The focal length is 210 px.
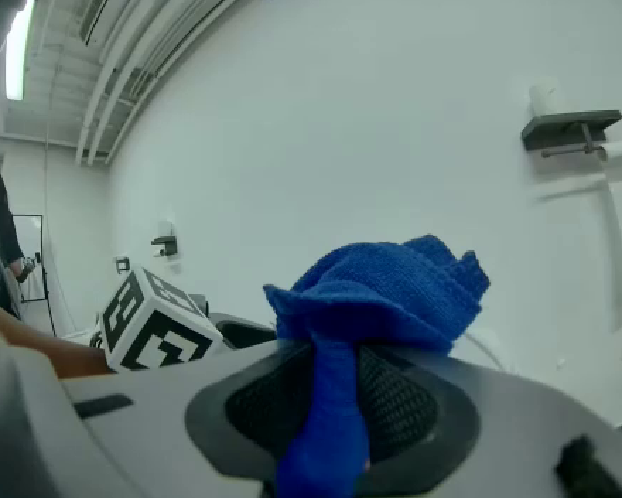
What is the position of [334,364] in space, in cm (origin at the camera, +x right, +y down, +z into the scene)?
(1.1, 5.8, 10.1)

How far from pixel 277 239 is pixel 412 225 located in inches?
17.73

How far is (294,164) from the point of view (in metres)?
0.70

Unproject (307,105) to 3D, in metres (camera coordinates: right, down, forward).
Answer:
(-0.022, -0.498, 0.653)

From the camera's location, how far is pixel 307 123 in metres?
0.66

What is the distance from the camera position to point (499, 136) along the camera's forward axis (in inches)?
14.62

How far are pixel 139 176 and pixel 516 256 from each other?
2328mm

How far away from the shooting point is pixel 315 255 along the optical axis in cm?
67.9

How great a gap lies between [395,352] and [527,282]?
566mm

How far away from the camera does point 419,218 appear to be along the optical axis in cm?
50.7

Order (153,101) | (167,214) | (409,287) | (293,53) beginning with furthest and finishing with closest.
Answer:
(153,101), (167,214), (293,53), (409,287)

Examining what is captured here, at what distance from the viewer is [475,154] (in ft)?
1.35

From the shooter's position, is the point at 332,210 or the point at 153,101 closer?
the point at 332,210

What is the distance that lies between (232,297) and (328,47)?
1074 mm

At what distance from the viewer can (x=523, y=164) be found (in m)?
0.35

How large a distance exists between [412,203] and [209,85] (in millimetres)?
1238

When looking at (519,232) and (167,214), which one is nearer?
(519,232)

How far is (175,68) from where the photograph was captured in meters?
1.22

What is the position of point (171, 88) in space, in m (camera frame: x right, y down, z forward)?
(-1.080, -1.171, 1.226)

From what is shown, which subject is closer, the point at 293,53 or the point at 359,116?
the point at 359,116

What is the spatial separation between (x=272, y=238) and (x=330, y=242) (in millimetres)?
233

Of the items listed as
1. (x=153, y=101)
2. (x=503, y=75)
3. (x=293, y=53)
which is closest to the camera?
(x=503, y=75)

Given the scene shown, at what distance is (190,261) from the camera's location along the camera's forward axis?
3.535ft
